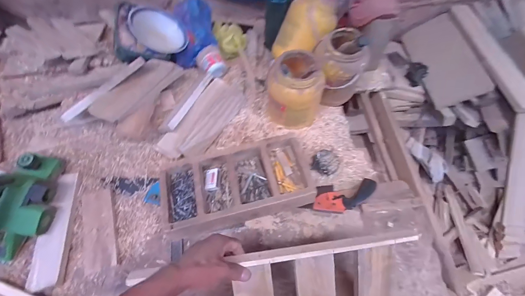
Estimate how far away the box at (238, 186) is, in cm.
68.7
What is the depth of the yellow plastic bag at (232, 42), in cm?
96.2
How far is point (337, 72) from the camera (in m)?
0.746
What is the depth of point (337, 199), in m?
0.697
